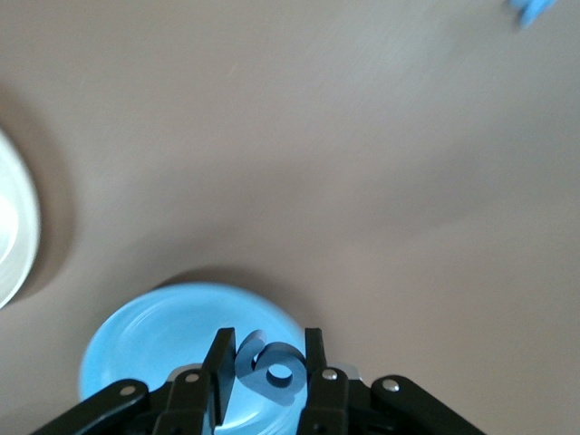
- Taking 40 cm as the threshold, is the point at x=425, y=35 beyond it from the camera? (yes/no)
- No.
- How far does the camera sit from the blue plate at x=144, y=334 (centimeters)?
- Roughly 29.4 cm.
- Is the point at x=545, y=47 at a shallower depth than the point at x=320, y=362? (yes/no)
- No.
- Check: the point at x=140, y=294 nearer than 15 cm to camera? (yes/no)
- No.
